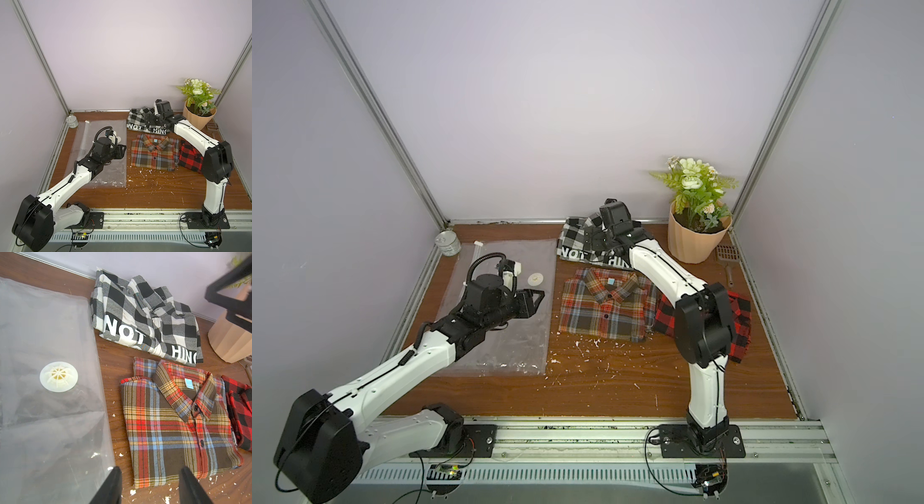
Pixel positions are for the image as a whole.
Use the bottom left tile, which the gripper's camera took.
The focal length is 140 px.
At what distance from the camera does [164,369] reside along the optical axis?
0.295 meters

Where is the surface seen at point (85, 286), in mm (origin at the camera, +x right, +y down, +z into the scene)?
(-94, -209, 384)

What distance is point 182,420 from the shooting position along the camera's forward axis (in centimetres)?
26.8

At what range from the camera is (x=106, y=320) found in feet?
0.983

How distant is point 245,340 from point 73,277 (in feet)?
1.654

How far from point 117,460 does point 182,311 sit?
41.8 centimetres

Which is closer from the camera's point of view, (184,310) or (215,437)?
(215,437)

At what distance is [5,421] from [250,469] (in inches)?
20.64

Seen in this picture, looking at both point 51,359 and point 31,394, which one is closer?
point 31,394

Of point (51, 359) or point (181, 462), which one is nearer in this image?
point (181, 462)

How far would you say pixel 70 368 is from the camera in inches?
10.71

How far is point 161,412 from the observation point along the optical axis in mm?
263

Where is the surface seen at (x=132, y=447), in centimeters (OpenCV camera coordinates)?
(1.3, 10.8, 22.7)

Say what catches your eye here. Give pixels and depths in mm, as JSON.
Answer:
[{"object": "valve disc", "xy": [59, 376], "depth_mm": 260}]

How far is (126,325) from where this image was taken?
0.314m

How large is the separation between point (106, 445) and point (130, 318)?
0.250 m

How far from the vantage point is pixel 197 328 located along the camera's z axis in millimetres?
399

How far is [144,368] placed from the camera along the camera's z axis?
0.305 metres
